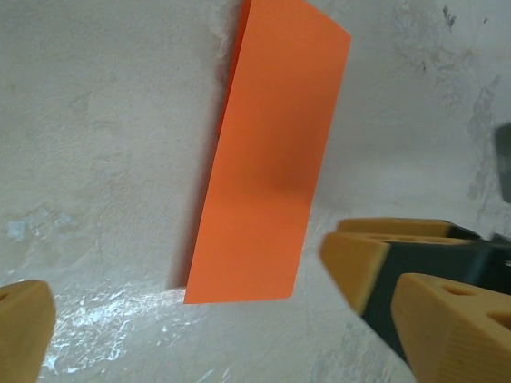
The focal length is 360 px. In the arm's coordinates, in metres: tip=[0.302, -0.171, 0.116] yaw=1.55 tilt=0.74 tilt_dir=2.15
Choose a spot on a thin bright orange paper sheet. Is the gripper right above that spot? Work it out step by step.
Thin bright orange paper sheet: at (291, 51)
Spot straight below the gripper: (96, 221)
Error right in the picture: about 0.125 m
Error up in the picture: about 0.099 m
Picture right, in the arm's axes = (cos(yaw), sin(yaw)) = (cos(1.55), sin(1.55)) = (0.021, 1.000)
Picture up, in the arm's axes = (-sin(yaw), cos(yaw)) = (-1.000, 0.021)
Move = error right * picture right + error up * picture up = 0.125 * (0.021, 1.000) + 0.099 * (-1.000, 0.021) = (-0.096, 0.127) m
Target = tip + move = (0.302, -0.171) + (-0.096, 0.127) = (0.206, -0.044) m
Length of the move = sqrt((-0.096)^2 + 0.127^2) = 0.159 m
Lined up (within 0.02 m)? 0.159 >= 0.02, so no
